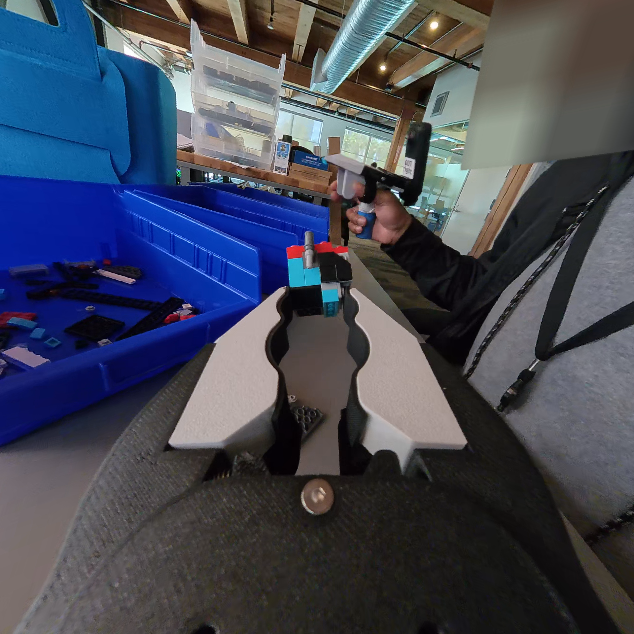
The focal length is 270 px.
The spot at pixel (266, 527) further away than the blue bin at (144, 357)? no
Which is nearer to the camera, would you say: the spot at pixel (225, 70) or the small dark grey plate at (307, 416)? small dark grey plate at (307, 416)
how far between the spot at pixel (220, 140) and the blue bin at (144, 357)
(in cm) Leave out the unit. 157.7
